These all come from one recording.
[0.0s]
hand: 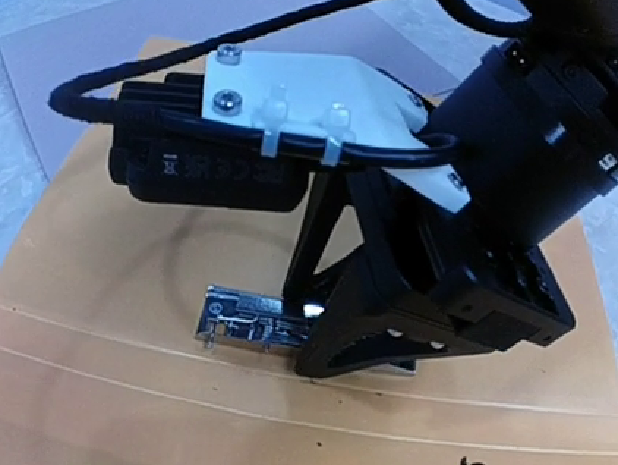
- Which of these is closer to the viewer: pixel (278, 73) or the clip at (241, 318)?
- pixel (278, 73)
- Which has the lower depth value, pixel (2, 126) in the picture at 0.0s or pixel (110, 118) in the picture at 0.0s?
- pixel (110, 118) in the picture at 0.0s
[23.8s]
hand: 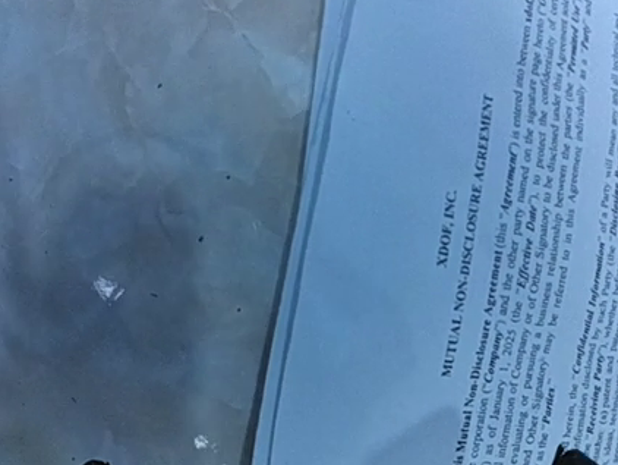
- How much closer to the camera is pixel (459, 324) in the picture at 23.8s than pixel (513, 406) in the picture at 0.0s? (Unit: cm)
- 7.8 centimeters
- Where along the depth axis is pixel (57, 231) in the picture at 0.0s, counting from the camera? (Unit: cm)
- about 25.2 centimeters
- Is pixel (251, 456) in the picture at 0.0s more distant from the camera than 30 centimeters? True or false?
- false
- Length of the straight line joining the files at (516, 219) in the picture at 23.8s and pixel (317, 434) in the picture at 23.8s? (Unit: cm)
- about 7.9 centimeters
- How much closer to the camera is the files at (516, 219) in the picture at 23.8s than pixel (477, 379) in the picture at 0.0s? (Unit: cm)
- 8.3 centimeters
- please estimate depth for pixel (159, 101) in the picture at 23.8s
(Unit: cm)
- about 13.1 centimeters
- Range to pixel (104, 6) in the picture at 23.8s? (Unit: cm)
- about 13.0 centimeters
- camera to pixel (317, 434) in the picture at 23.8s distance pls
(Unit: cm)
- about 12.8 centimeters
